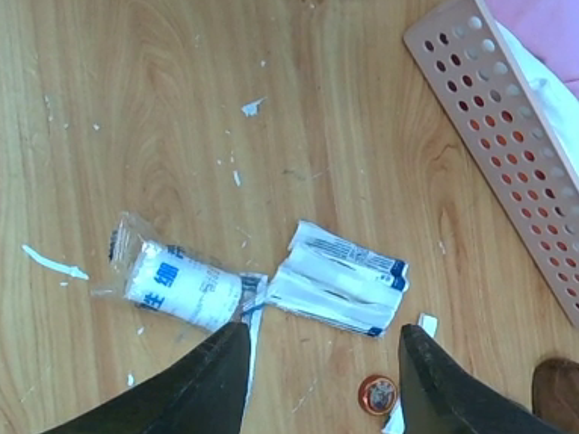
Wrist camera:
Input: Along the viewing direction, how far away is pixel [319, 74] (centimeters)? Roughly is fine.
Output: approx. 37 cm
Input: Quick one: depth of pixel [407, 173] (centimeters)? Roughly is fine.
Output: approx. 39 cm
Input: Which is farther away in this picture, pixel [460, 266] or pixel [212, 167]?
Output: pixel [460, 266]
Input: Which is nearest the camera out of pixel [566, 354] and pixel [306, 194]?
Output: pixel [306, 194]
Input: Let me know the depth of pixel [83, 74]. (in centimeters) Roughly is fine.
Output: approx. 32 cm
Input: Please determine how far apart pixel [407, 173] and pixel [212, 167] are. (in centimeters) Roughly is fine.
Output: approx. 13 cm
